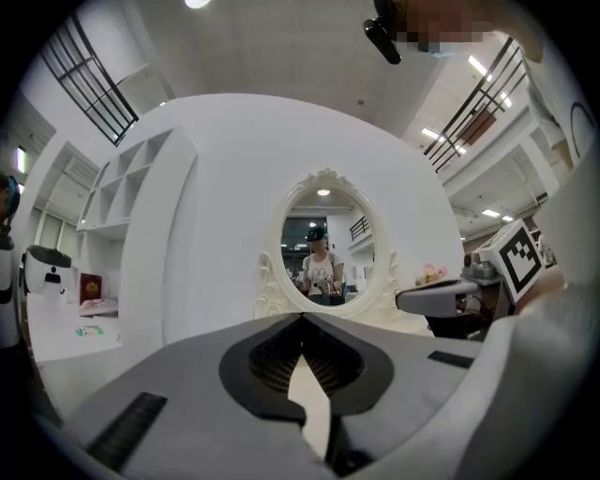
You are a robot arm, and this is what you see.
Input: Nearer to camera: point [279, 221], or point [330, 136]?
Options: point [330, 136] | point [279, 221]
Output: point [279, 221]
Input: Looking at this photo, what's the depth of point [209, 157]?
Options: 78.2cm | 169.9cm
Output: 78.2cm
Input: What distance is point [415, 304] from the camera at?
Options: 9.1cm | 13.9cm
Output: 13.9cm
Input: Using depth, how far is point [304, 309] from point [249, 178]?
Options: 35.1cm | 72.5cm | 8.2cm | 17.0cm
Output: 72.5cm
